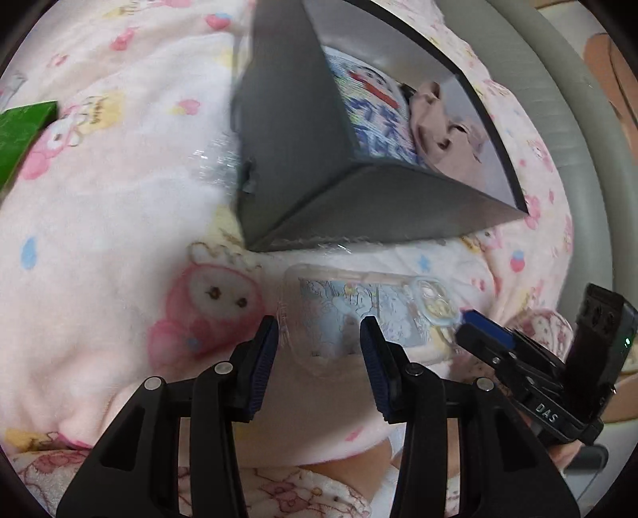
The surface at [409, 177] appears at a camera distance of 7.5 cm.
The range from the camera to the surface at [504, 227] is 29.2 cm.
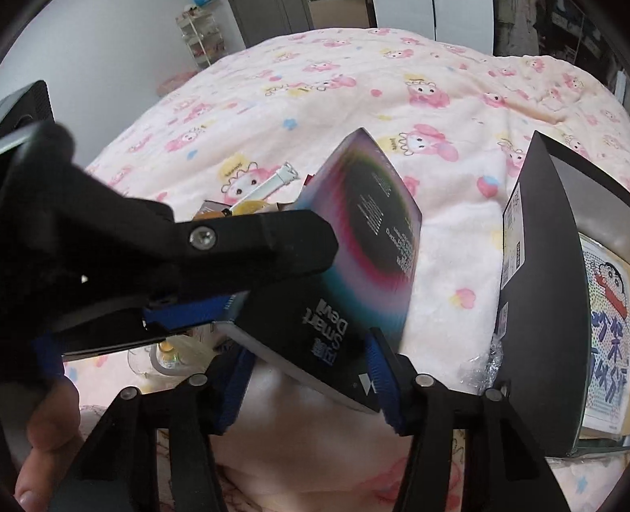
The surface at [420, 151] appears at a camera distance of 24.6 cm.
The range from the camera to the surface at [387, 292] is 13.9 cm.
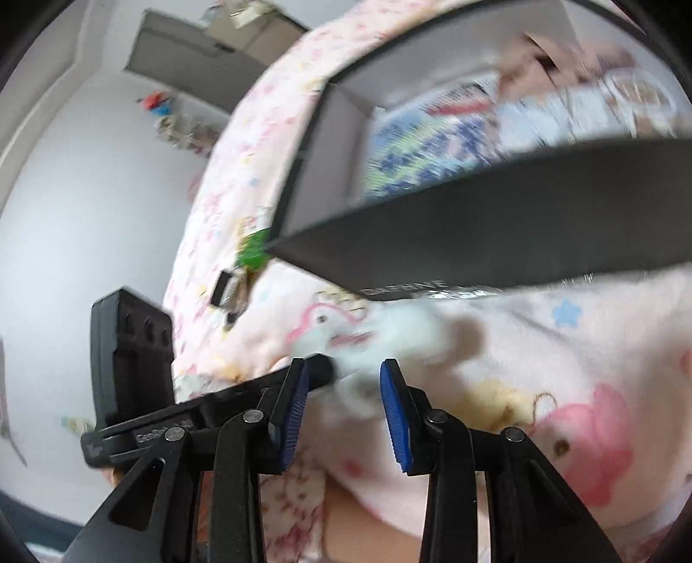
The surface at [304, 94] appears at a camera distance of 41.9 cm.
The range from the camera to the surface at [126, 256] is 161.4 cm.
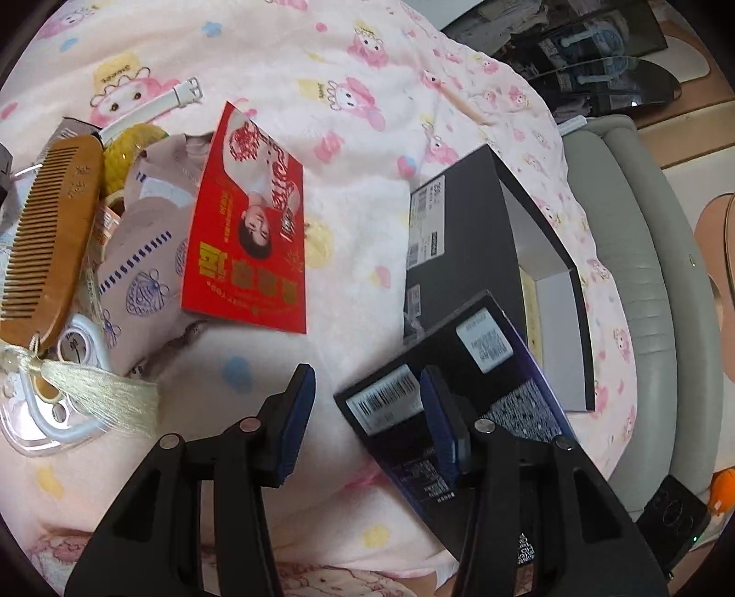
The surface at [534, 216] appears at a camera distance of 28.8 cm.
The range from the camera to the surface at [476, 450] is 7.2 cm.
